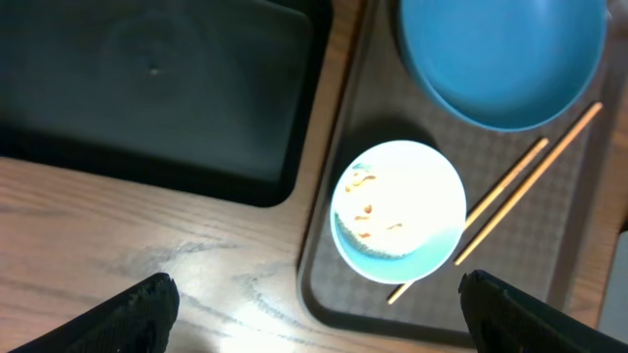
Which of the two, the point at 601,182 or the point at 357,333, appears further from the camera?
the point at 601,182

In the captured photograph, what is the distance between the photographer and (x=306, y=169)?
299mm

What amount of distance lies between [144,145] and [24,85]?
99mm

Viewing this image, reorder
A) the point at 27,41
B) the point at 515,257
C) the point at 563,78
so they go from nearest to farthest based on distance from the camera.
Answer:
1. the point at 27,41
2. the point at 563,78
3. the point at 515,257

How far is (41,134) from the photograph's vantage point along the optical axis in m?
0.254

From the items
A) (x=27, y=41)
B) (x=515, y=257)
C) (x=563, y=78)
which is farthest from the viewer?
(x=515, y=257)

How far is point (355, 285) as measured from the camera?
31.1 cm

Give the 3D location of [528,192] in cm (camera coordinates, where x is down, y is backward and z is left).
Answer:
(1.6, -34.2, -22.9)

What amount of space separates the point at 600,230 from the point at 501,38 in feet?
0.823

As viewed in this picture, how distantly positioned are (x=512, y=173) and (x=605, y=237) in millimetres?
154

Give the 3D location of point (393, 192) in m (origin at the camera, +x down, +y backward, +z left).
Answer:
(0.014, -0.298, -0.072)

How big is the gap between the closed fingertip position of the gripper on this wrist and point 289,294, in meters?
0.223

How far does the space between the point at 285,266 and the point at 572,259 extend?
0.318 meters

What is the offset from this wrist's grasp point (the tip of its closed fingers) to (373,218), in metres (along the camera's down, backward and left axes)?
(0.004, -0.201, -0.053)

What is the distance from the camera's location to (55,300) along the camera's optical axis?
10.43 inches

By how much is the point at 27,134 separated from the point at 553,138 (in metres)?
0.498

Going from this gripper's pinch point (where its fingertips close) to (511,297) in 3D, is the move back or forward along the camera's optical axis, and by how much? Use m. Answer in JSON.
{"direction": "back", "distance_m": 0.025}

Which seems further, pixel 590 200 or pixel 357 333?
pixel 590 200

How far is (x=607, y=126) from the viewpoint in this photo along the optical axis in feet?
1.162

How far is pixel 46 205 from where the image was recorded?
0.260m

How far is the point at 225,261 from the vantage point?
29.0 cm

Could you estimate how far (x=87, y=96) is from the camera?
0.259 meters

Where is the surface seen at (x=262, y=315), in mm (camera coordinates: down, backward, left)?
(130, -299, 51)

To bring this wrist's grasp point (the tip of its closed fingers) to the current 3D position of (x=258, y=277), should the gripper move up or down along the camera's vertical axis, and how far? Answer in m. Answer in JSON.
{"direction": "down", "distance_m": 0.059}

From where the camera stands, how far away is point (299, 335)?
1.006ft

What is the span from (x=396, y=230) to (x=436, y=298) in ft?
0.309
